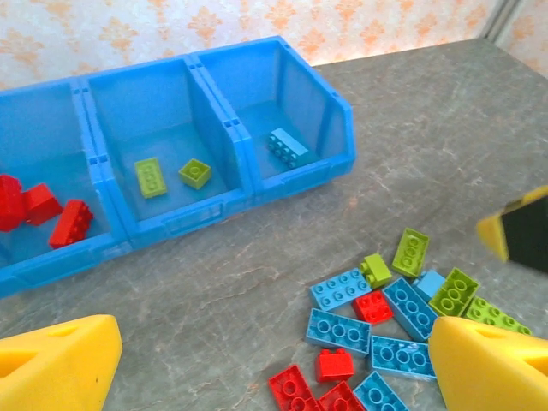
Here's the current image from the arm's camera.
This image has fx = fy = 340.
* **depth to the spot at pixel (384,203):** 48 cm.
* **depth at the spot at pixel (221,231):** 44 cm.
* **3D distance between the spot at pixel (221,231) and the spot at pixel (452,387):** 37 cm.
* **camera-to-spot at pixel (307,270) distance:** 41 cm.
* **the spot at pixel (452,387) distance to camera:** 8 cm.
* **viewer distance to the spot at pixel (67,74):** 56 cm.
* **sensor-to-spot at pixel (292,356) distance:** 35 cm.
